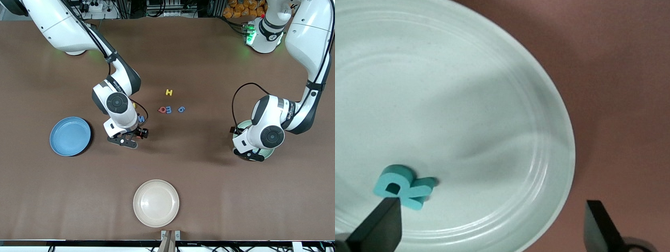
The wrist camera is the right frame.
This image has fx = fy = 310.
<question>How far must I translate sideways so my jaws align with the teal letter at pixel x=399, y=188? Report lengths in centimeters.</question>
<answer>left by 6.5 centimeters</answer>
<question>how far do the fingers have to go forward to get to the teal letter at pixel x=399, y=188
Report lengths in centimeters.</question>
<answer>about 4.1 centimeters</answer>
